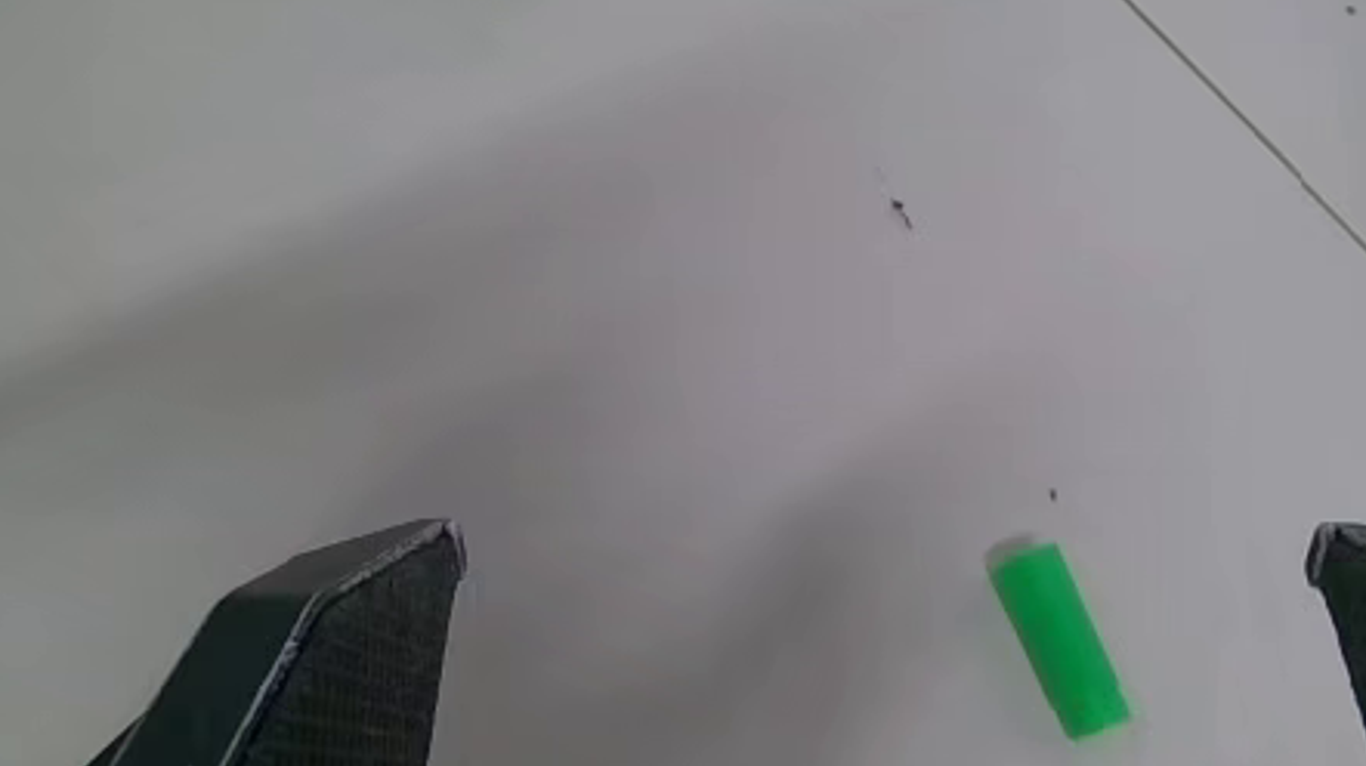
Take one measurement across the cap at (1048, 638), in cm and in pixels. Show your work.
Real size ≈ 1.3 cm
Endpoints: (1024, 650), (1094, 618)
Size in the image = √((1094 - 1024)² + (650 - 618)²) = 77 px
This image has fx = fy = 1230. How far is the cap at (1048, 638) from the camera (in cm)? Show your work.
Depth = focal length · real size / size in the image = 1230 · 1.3 / 77 = 20.8 cm
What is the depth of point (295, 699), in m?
0.070
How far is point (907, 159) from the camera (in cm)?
25.6
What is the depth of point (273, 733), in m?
0.067
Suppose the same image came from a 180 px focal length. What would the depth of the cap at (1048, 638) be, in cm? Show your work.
Depth = focal length · real size / size in the image = 180 · 1.3 / 77 = 3.0 cm
